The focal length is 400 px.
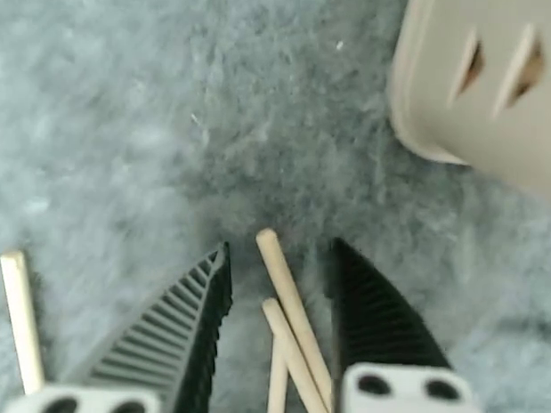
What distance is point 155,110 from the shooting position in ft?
0.360

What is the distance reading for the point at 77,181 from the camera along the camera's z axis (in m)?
0.114

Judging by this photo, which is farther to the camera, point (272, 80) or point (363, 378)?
point (272, 80)

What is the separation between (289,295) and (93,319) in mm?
62

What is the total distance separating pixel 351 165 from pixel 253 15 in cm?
4.9

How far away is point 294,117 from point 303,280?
51mm

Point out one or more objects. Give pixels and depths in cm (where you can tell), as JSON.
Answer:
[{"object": "fuzzy grey carpet", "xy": [124, 128], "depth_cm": 11.0}, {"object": "basket", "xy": [470, 93]}]

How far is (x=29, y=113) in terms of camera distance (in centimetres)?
10.7

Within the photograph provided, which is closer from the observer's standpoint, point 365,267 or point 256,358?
point 365,267

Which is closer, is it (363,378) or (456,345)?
(363,378)

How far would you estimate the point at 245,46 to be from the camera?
0.352ft

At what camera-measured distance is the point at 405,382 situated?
7.3 centimetres

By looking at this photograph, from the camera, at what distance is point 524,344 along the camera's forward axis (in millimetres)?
142

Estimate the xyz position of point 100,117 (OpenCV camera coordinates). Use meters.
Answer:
(-0.047, -0.024, 0.109)

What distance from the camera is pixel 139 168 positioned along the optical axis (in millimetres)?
114

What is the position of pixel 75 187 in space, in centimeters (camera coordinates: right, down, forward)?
(-5.7, -0.5, 11.4)

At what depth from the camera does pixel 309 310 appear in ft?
0.432

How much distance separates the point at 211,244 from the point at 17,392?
84 mm
